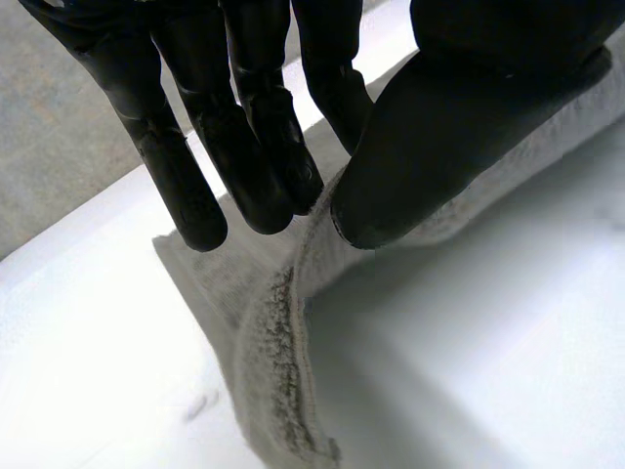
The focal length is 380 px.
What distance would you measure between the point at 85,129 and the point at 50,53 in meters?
0.118

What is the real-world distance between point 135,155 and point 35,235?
0.220m

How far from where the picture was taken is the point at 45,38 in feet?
1.879

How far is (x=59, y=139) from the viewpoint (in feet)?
2.066

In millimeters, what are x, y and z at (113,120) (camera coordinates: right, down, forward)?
(-345, -203, 658)

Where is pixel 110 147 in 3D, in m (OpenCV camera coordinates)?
(-0.357, -0.160, 0.672)

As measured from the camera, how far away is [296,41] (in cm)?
75.8

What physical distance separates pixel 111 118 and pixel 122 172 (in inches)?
3.74

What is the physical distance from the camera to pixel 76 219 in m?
0.642

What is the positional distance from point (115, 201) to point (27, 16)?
288mm

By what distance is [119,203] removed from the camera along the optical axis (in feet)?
2.005

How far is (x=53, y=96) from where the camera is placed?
0.604 metres

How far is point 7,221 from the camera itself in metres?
0.641

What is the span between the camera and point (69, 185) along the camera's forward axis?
26.13 inches

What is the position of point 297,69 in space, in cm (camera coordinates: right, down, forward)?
(-3.0, -31.8, 72.3)

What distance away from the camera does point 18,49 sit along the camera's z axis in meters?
0.562
